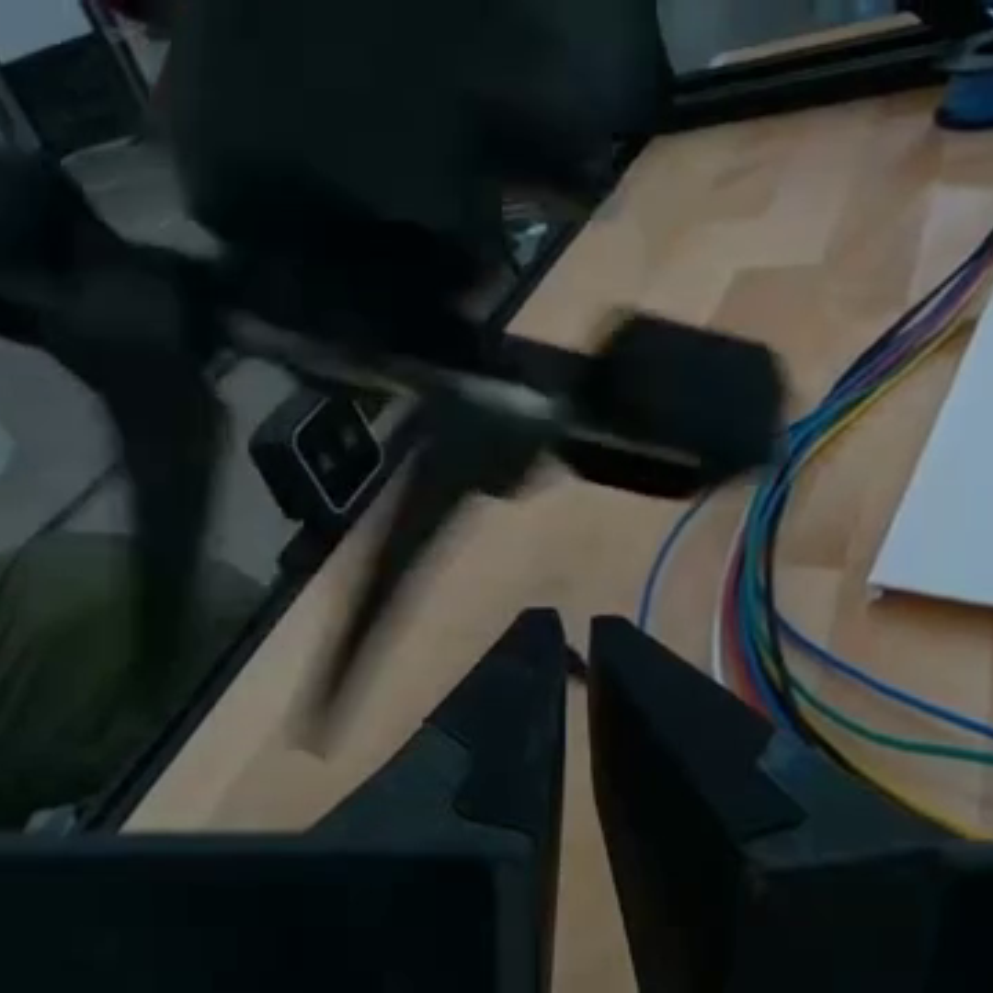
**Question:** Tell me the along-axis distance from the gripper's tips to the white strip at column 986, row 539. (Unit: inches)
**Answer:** 5.8

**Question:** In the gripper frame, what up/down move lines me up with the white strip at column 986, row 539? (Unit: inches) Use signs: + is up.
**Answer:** -1.9

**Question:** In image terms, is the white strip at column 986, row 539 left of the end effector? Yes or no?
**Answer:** No

